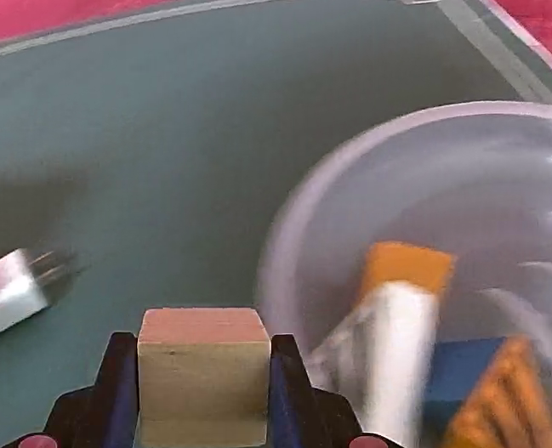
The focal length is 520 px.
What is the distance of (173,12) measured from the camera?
0.505 meters

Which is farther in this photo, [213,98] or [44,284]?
[213,98]

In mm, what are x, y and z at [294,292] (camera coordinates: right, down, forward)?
(7, 24, 185)

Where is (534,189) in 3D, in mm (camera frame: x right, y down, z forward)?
(134, -16, 248)

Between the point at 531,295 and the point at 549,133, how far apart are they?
0.308 ft

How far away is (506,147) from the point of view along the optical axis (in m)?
0.253

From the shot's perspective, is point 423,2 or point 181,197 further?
point 423,2

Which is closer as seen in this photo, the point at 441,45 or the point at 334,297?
the point at 334,297

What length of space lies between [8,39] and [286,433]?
1.956 ft

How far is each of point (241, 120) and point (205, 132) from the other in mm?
25

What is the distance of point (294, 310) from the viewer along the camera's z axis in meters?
0.179

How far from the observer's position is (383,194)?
242 millimetres

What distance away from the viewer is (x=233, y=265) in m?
0.244

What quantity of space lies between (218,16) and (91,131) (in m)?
0.201

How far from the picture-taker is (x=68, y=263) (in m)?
0.253

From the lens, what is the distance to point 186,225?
0.267 meters

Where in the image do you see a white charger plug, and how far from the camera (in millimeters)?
[2,296], 213 millimeters

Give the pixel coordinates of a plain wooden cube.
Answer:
(202, 375)

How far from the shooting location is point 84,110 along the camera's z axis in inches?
14.61
